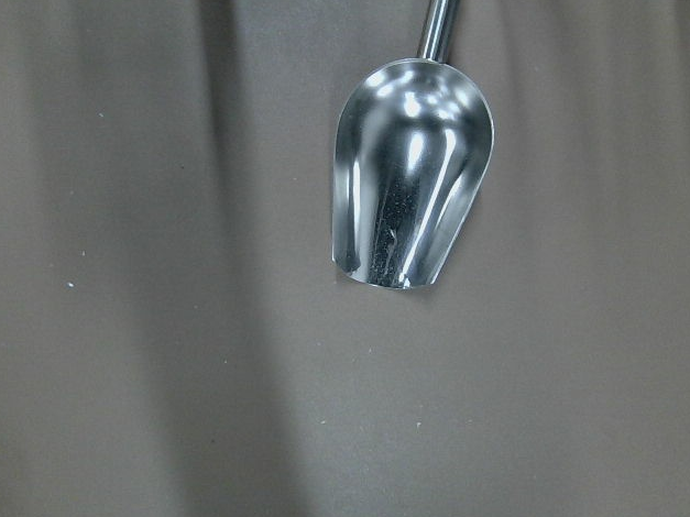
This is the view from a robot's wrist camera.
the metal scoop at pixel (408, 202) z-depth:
33.1 cm
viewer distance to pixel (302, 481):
36.4 cm
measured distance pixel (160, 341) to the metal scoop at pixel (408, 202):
19.7 cm
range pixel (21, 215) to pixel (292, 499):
27.5 cm
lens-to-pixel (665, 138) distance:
35.5 cm
